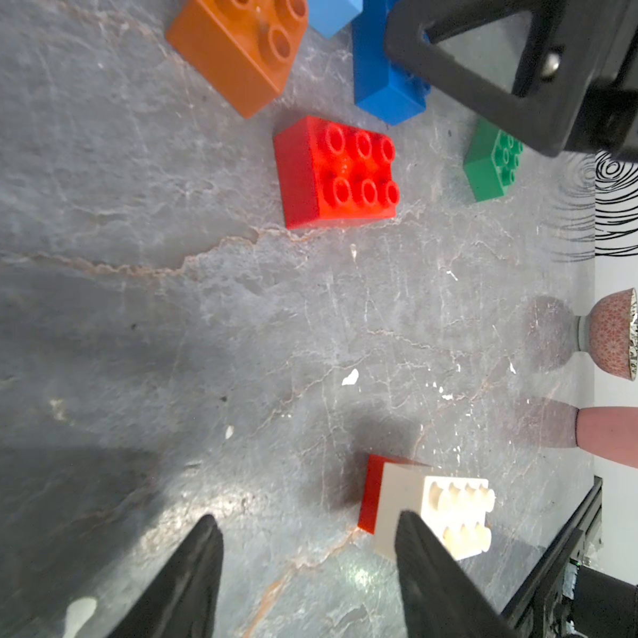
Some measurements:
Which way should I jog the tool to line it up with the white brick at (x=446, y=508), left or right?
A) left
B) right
B) right
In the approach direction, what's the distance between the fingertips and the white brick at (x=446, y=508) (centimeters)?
3.1 centimeters
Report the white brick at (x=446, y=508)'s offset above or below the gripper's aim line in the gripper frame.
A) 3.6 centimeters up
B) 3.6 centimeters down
B) 3.6 centimeters down
